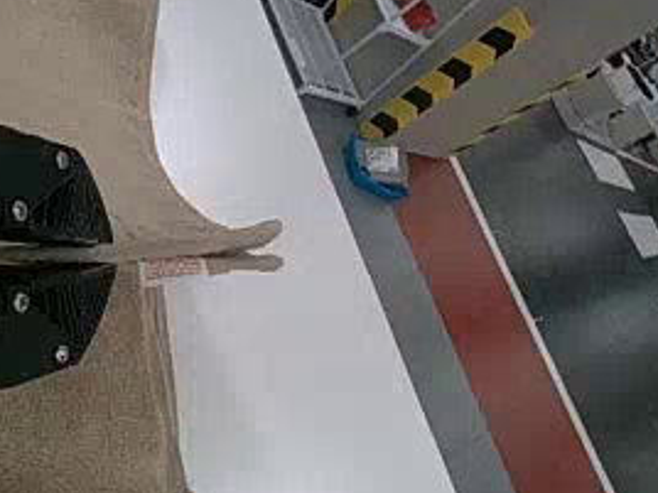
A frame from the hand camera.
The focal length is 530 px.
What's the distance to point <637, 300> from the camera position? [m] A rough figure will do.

4.9 m

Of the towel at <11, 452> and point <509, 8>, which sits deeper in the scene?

point <509, 8>

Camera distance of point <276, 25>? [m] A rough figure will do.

2.3 m

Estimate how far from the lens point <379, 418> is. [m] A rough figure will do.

0.5 m

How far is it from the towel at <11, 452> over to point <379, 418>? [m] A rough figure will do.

0.3 m

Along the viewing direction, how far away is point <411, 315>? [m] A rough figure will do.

2.1 m

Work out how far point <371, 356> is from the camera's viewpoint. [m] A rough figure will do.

0.5 m

